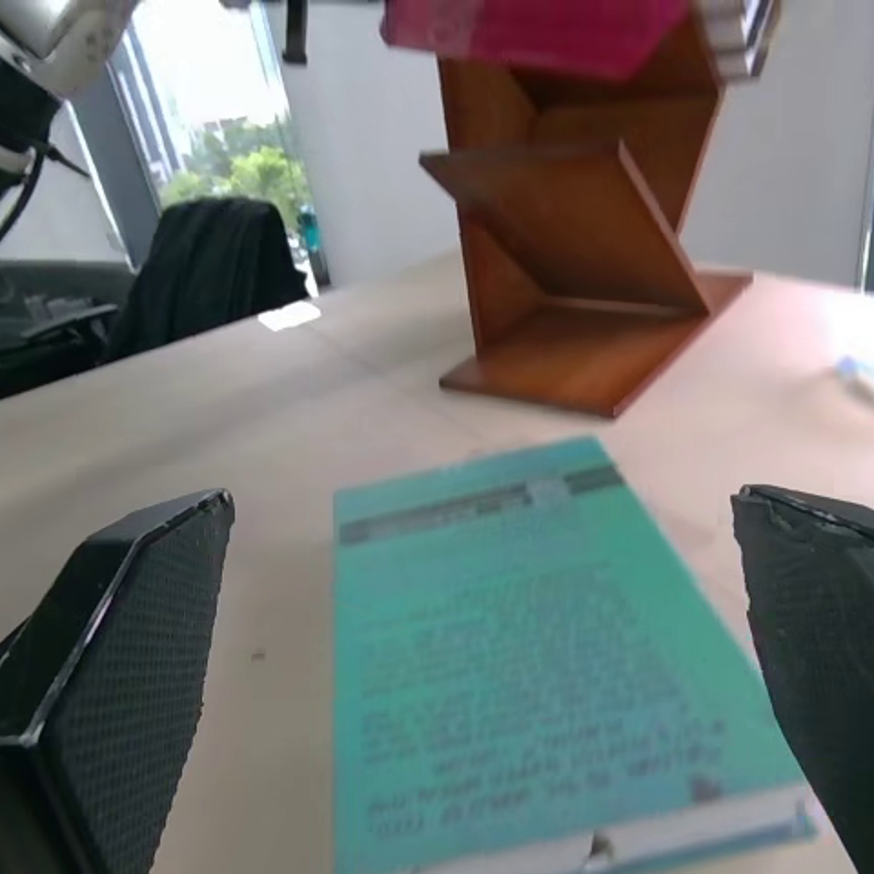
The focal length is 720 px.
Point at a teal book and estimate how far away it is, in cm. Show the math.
Pixel: (548, 709)
Edges: (335, 661), (741, 652)
Size in the image = √((741 - 335)² + (661 - 652)²) = 406 px
True size ≈ 16.9 cm
Distance from the camera = focal length × true size / size in the image = 720 × 16.9 / 406 = 30.0 cm
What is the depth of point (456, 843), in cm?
24.1
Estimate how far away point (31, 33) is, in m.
0.378
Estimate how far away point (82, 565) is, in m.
0.075
